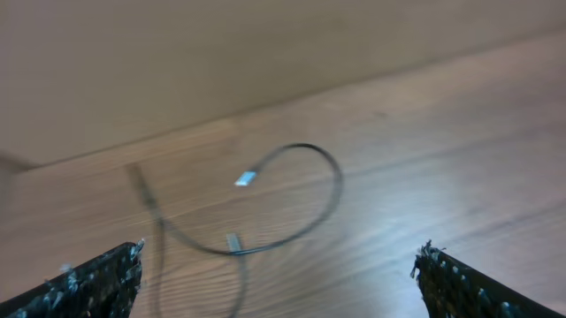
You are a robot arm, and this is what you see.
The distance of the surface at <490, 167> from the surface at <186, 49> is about 0.466 meters.
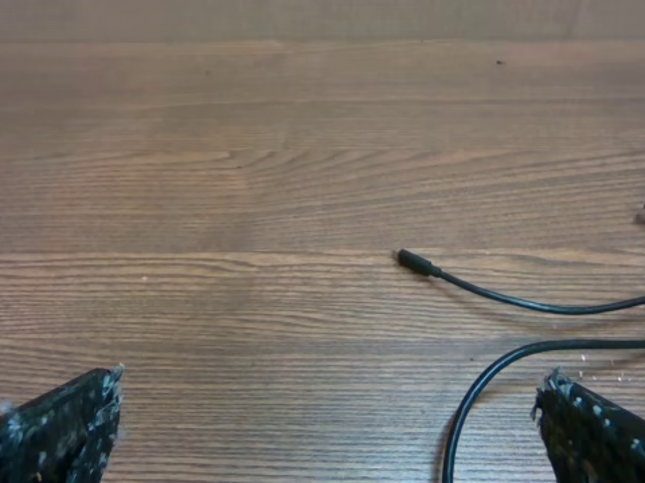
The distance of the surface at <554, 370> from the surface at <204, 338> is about 0.200 meters.
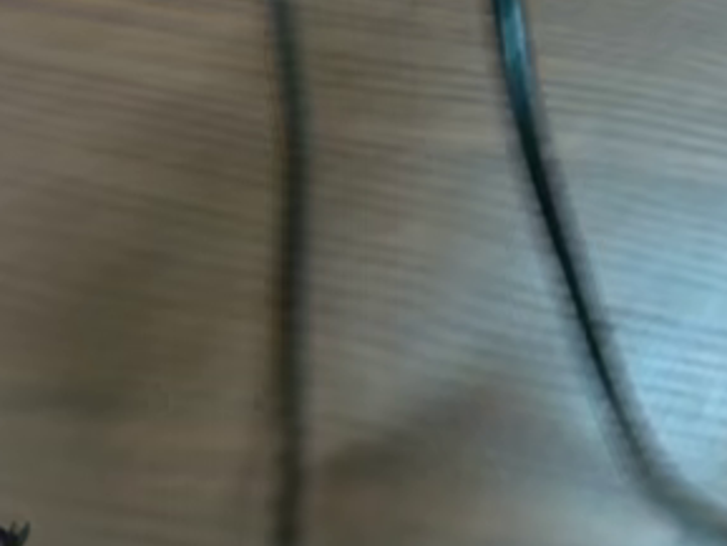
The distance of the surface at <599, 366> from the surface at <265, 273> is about 0.091 meters.
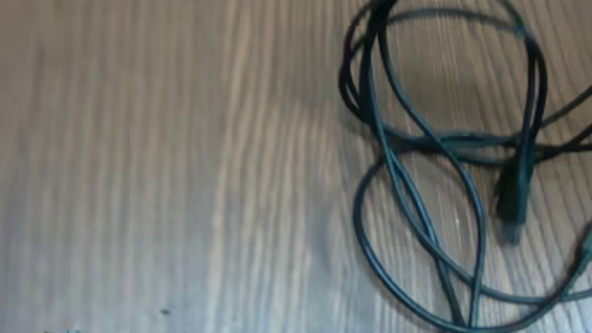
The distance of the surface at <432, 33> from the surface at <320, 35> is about 0.078 meters.
